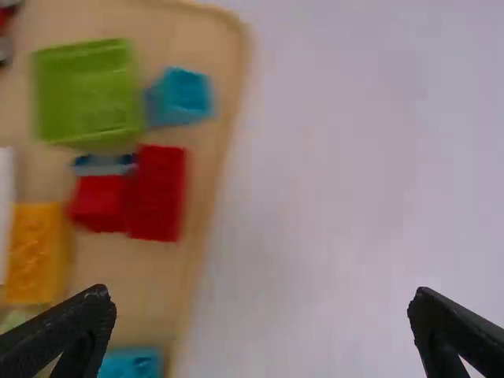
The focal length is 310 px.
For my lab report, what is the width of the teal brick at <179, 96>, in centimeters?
5.0 centimeters
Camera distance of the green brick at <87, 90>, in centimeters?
21.7 centimeters
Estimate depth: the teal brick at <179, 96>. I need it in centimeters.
21.4 centimeters
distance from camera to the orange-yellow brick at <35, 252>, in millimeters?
204 millimeters
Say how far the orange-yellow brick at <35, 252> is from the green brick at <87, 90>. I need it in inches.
4.6 inches
